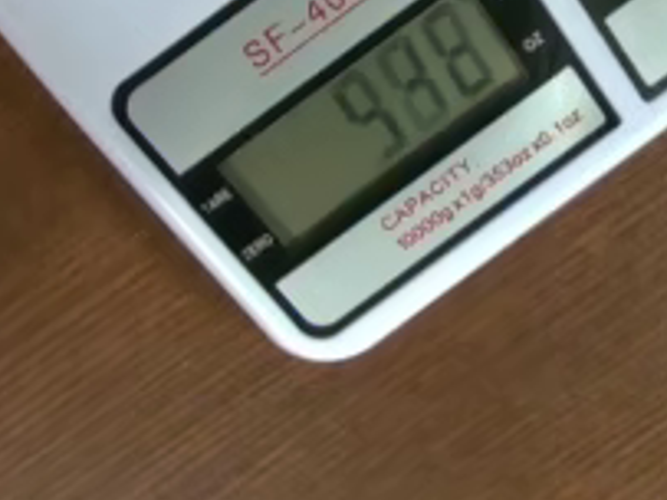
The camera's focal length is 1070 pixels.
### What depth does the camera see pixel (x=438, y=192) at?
The depth is 0.190 m.

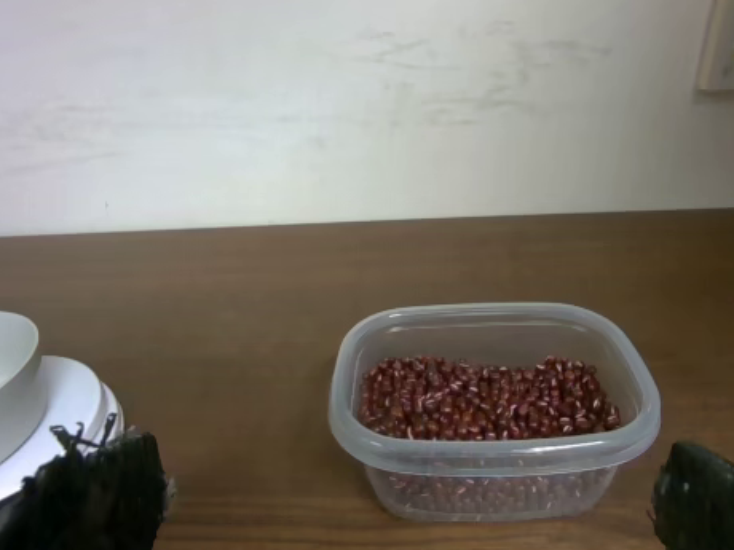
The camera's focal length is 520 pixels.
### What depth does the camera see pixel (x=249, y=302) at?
The depth is 0.489 m.

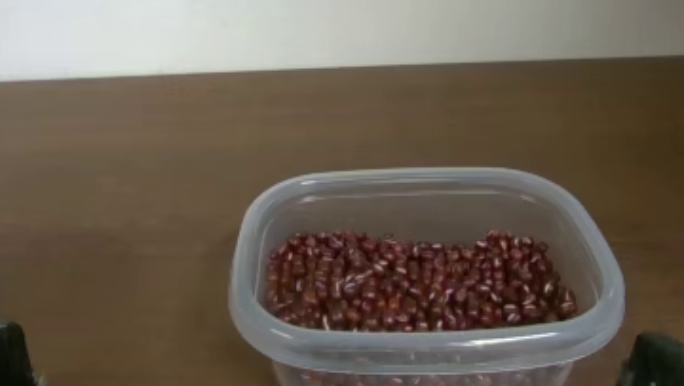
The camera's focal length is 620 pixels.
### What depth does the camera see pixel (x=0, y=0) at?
The depth is 0.574 m.

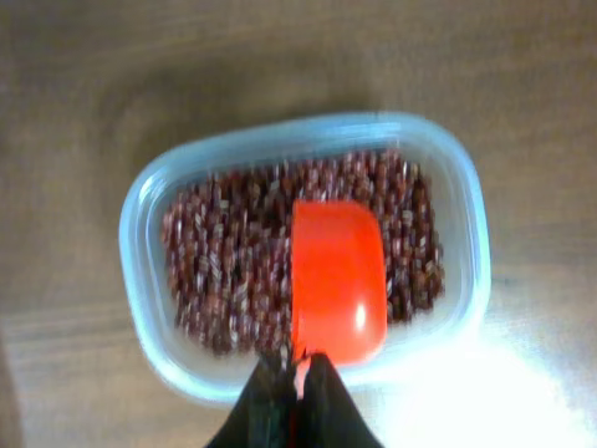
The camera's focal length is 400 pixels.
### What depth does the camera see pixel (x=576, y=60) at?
The depth is 0.247 m.

